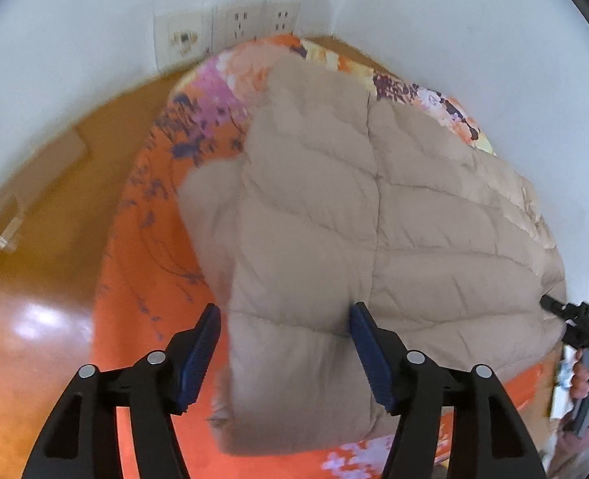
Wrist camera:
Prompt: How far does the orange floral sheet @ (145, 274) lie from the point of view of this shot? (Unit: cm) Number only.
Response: 14.9

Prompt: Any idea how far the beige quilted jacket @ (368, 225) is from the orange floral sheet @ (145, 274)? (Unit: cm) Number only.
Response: 15.2

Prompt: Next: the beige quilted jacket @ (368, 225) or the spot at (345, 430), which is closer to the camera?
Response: spot at (345, 430)

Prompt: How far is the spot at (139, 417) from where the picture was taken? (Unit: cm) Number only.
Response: 4.3

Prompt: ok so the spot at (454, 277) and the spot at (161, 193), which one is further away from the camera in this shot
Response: spot at (161, 193)

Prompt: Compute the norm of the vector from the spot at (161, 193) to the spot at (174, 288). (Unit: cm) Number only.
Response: 7.6

